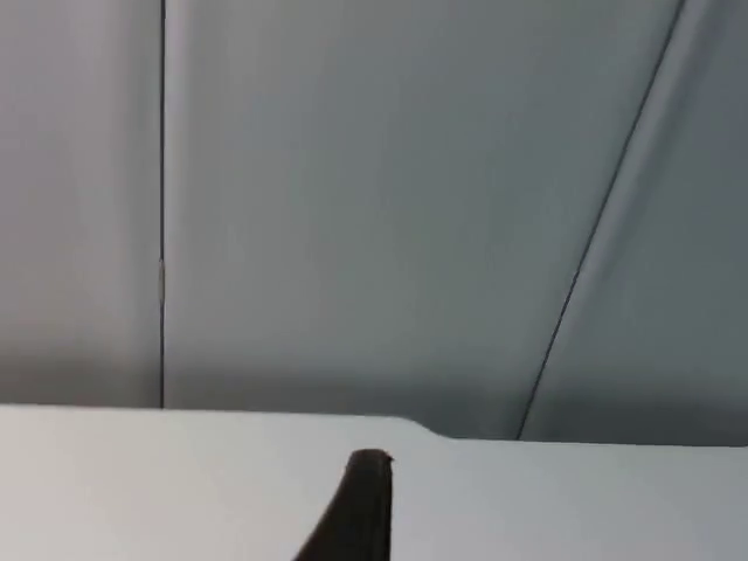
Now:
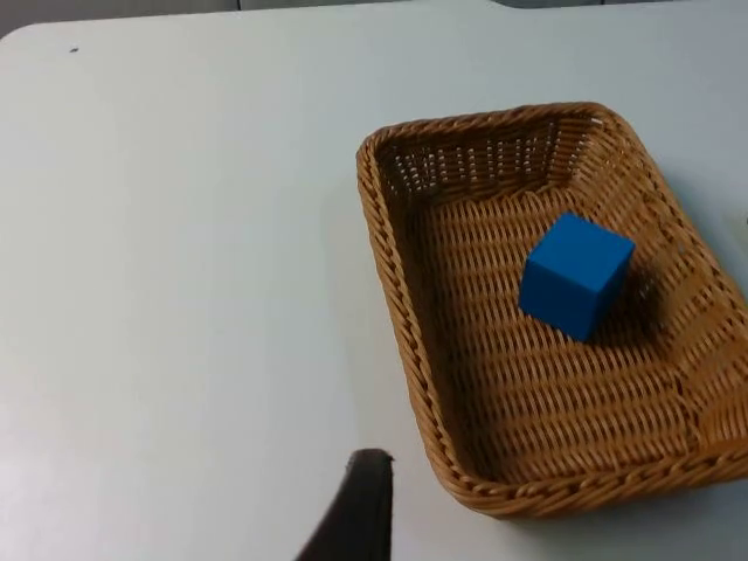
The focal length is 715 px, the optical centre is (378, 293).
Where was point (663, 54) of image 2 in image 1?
[595, 504]
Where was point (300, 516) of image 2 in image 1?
out of view
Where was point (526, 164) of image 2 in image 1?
out of view
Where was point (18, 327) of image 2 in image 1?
out of view
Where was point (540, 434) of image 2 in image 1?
out of view
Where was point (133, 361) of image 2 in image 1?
out of view
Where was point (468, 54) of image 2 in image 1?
[401, 485]
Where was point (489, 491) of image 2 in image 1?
out of view
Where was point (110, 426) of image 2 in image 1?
out of view
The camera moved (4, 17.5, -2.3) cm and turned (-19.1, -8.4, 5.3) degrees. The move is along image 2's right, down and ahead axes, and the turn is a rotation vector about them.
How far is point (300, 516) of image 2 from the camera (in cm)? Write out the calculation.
Same point in image 1: out of view, so can't triangulate
Depth by eye ≈ 40.9 cm
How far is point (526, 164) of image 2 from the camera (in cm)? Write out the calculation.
Same point in image 1: out of view, so can't triangulate
Depth by eye ≈ 55.2 cm
